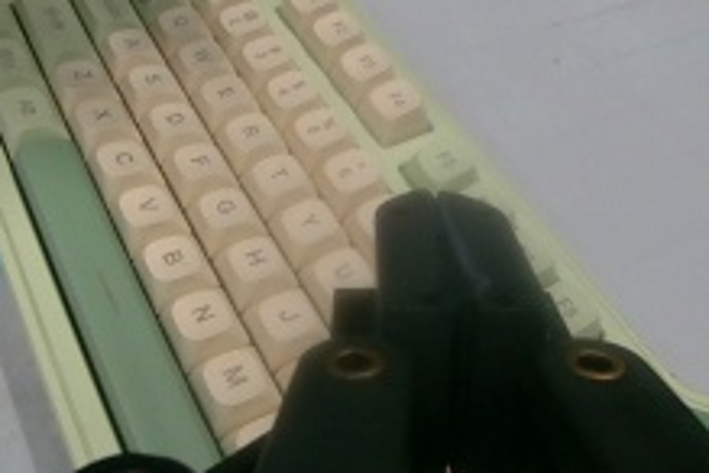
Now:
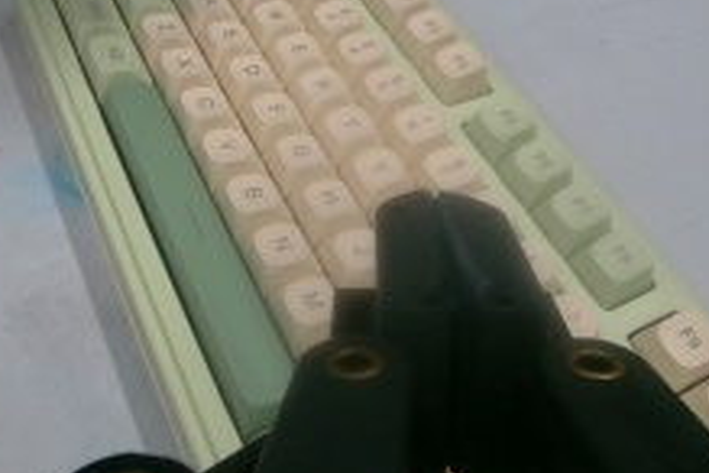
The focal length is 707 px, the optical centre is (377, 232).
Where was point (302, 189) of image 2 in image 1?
[226, 250]
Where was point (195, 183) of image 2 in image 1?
[111, 248]
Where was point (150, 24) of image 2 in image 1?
[65, 72]
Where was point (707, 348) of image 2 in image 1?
hidden
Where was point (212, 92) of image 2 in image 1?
[131, 146]
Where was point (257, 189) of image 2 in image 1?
[177, 253]
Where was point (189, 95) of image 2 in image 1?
[106, 150]
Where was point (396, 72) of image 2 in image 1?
[329, 115]
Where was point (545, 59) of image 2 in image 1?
[495, 84]
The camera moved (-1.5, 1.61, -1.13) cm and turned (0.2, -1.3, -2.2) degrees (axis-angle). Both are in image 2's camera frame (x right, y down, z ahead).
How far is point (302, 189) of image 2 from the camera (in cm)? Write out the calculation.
Match in image 1: (226, 250)
Lens distortion: small
With the camera's turn undone = (226, 250) rotated by (-0.2, 1.3, 2.2) degrees = (242, 247)
Shift in x = 242 - 302 = -60 px
Pixels from centre = 242 - 377 = -135 px
Depth = (focal length * move right - pixels from centre * move ahead) / shift = (707 * (-1.5) - (-135) * (-1.13)) / (-60) = (-1060.5 - 152.55) / (-60) = -1213.05 / (-60) = 20.2 cm
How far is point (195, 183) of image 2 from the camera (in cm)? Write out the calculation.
Match in image 1: (111, 248)
Lens distortion: small
With the camera's turn undone = (111, 248) rotated by (-0.2, 1.3, 2.2) degrees = (129, 240)
Shift in x = 129 - 195 = -66 px
Pixels from centre = 129 - 377 = -248 px
Depth = (focal length * move right - pixels from centre * move ahead) / shift = (707 * (-1.5) - (-248) * (-1.13)) / (-66) = (-1060.5 - 280.24) / (-66) = -1340.74 / (-66) = 20.3 cm
